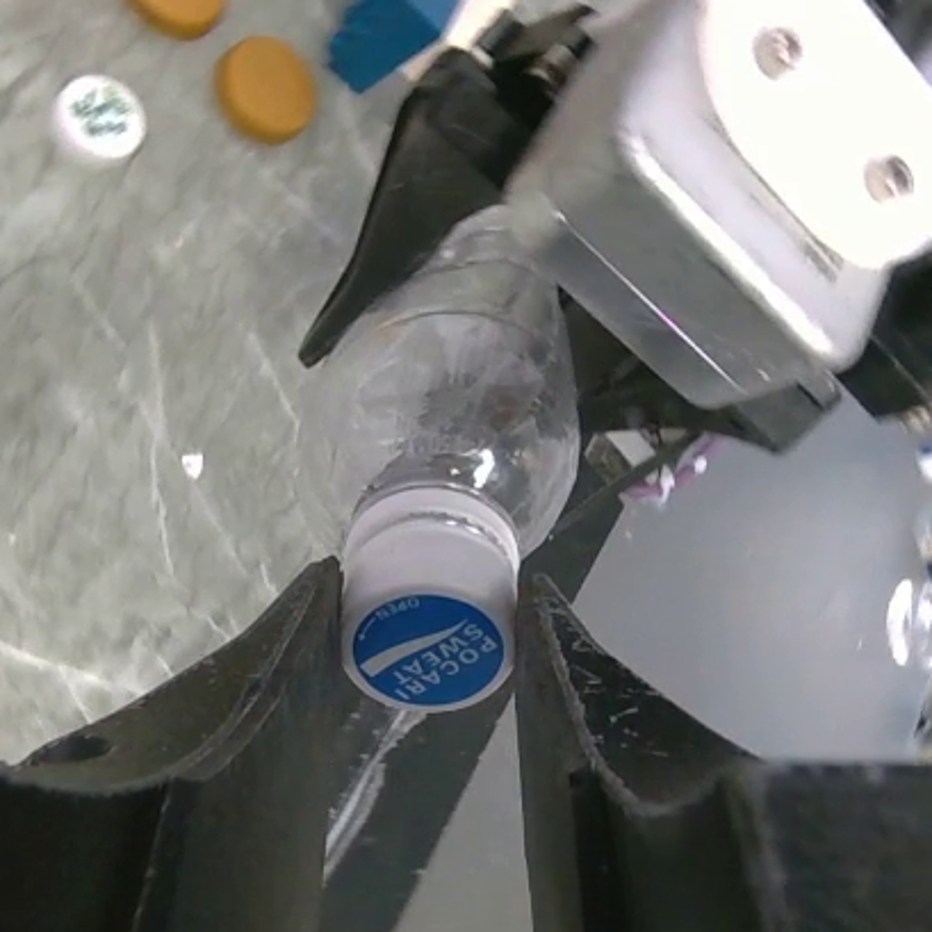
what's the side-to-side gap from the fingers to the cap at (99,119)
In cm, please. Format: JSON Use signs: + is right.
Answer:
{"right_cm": -12.9}
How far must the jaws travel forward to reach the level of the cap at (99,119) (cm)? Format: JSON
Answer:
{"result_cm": 21.4}
